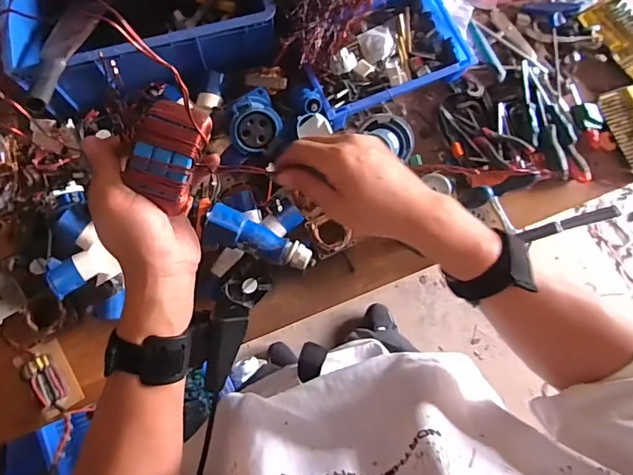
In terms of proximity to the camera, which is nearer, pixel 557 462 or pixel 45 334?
pixel 557 462

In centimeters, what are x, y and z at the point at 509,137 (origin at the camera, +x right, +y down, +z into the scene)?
(37.8, -20.5, 92.1)

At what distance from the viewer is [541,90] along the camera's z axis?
959 mm

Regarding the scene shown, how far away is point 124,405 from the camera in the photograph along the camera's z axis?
1.078 ft

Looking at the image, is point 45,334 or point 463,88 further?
point 463,88

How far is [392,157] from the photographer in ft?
1.27

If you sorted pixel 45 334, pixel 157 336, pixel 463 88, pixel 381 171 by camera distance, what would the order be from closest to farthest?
pixel 157 336
pixel 381 171
pixel 45 334
pixel 463 88

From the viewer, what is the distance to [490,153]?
0.92 m

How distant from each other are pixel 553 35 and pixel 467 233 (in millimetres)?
857

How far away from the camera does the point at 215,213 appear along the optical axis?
30.33 inches

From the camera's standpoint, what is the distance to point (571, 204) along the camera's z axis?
0.97m

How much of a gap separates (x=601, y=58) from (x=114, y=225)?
109.9cm

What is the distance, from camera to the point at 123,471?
335 mm

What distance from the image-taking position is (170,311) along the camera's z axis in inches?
13.10

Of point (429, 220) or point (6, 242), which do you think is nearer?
point (429, 220)

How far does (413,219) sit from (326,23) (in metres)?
0.62

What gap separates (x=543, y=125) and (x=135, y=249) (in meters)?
0.87

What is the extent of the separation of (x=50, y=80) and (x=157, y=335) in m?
0.56

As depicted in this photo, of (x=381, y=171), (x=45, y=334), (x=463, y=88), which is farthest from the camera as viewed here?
(x=463, y=88)

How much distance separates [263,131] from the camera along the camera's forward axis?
0.81m

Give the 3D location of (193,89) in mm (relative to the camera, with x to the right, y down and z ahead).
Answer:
(-251, -302, 872)

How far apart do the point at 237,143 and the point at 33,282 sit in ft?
1.45

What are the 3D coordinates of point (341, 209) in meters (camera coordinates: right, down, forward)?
(0.019, -0.025, 0.374)
